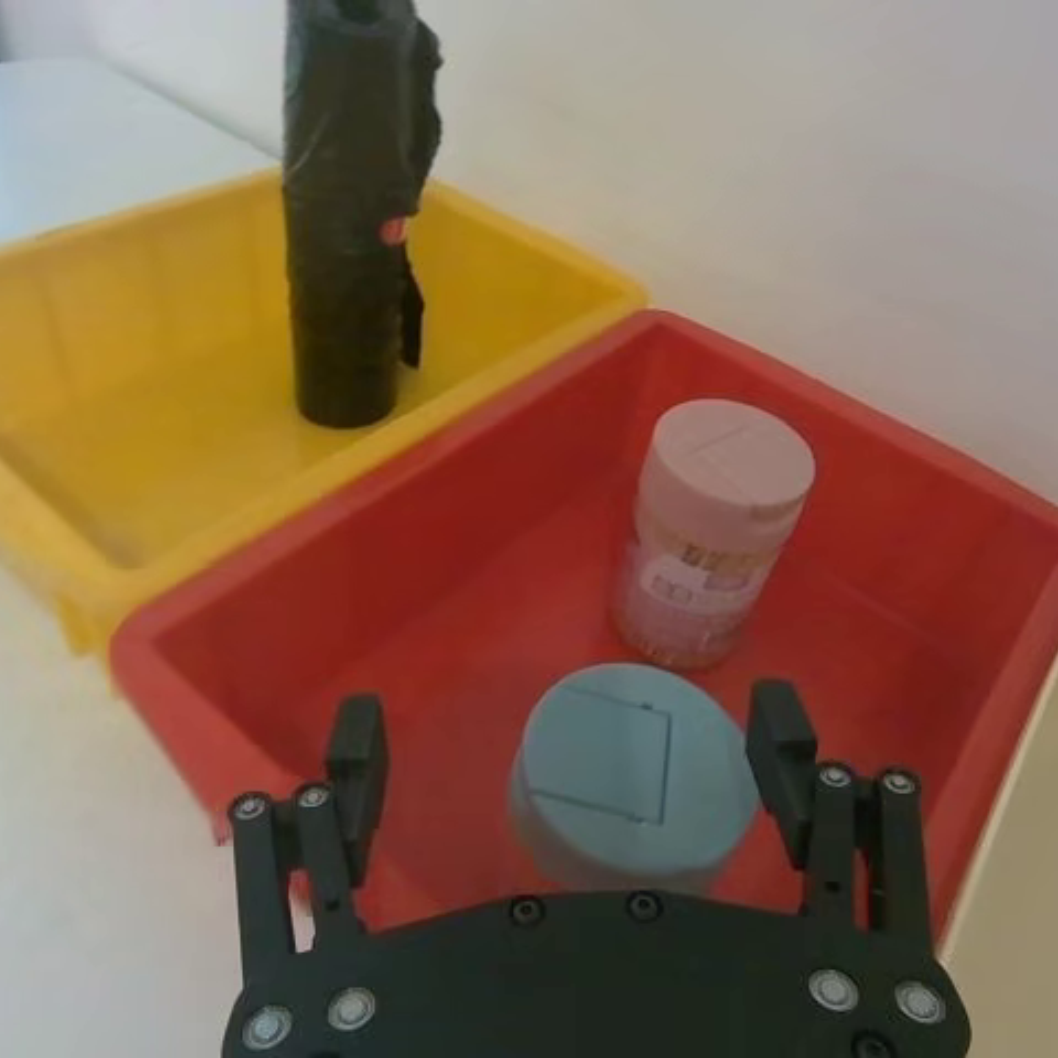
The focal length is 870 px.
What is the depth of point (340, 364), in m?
0.344
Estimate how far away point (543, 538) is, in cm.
33.2
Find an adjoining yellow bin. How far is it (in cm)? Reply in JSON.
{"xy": [80, 386], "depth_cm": 35.2}
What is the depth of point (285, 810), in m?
0.147
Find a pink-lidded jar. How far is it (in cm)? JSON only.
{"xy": [726, 474], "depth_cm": 24.7}
